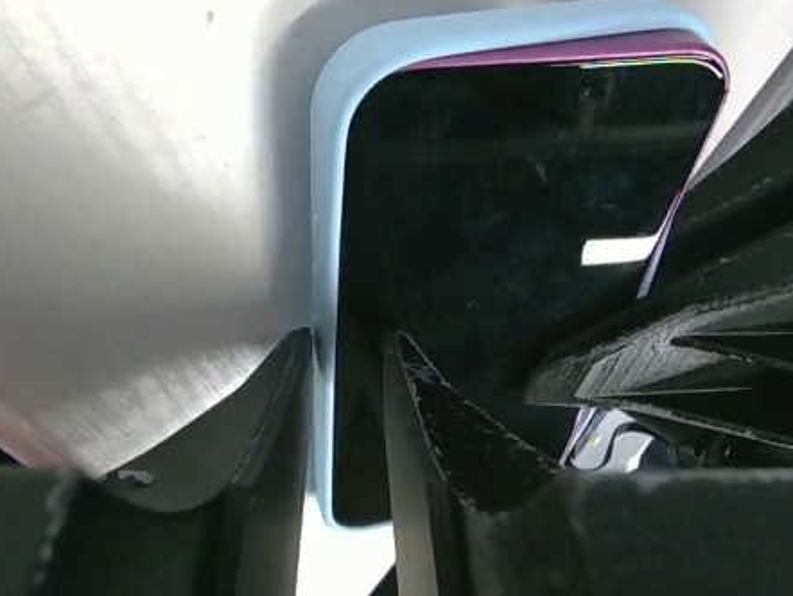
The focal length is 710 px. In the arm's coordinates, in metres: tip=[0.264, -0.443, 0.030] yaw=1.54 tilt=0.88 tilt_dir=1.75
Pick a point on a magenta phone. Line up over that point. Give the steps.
Magenta phone: at (515, 176)
Where the gripper would land: (346, 345)
Offset right in the image: about 0.024 m
Offset up in the image: about 0.040 m
Image right, in the arm's axes = (cos(yaw), sin(yaw)) = (cos(1.54), sin(1.54)) = (0.031, 1.000)
Image up, in the arm's axes = (-sin(yaw), cos(yaw)) = (-1.000, 0.031)
Move = offset right * image right + offset up * image up = 0.024 * (0.031, 1.000) + 0.040 * (-1.000, 0.031) = (-0.039, 0.025) m
New position = tip + move = (0.264, -0.443) + (-0.039, 0.025) = (0.225, -0.418) m
Length of the move = sqrt((-0.039)^2 + 0.025^2) = 0.046 m
Lined up to begin with (within 0.02 m)? 0.046 >= 0.02, so no
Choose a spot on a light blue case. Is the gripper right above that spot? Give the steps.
Light blue case: at (388, 47)
Where the gripper would land: (346, 345)
Offset right in the image: about 0.008 m
Offset up in the image: about 0.064 m
Image right, in the arm's axes = (cos(yaw), sin(yaw)) = (cos(1.54), sin(1.54)) = (0.031, 1.000)
Image up, in the arm's axes = (-sin(yaw), cos(yaw)) = (-1.000, 0.031)
Move = offset right * image right + offset up * image up = 0.008 * (0.031, 1.000) + 0.064 * (-1.000, 0.031) = (-0.064, 0.010) m
New position = tip + move = (0.264, -0.443) + (-0.064, 0.010) = (0.200, -0.433) m
Length of the move = sqrt((-0.064)^2 + 0.010^2) = 0.065 m
Lined up (within 0.02 m)? 0.065 >= 0.02, so no
